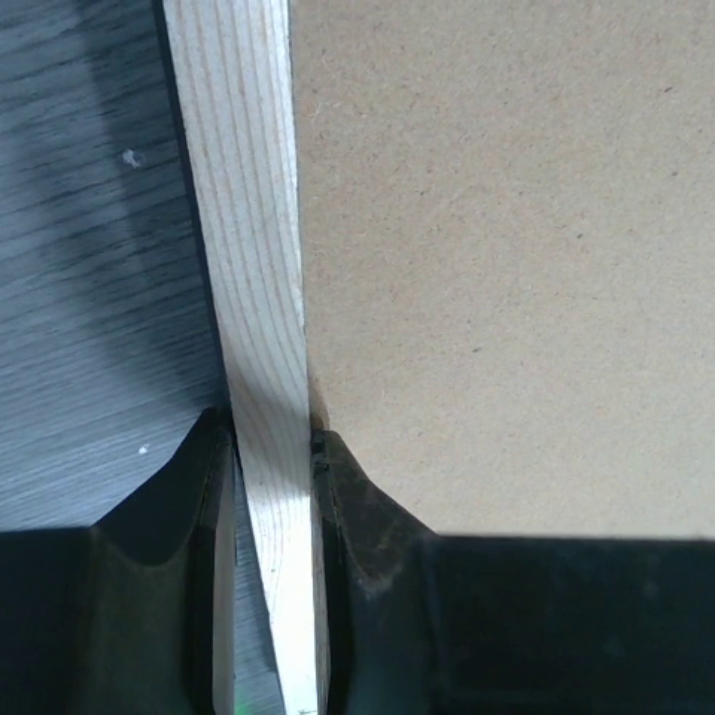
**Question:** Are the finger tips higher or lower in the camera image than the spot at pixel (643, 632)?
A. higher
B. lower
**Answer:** A.

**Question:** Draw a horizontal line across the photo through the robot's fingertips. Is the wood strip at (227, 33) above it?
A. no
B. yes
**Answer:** B.

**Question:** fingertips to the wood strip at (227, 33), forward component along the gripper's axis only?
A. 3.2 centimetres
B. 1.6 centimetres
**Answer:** B.

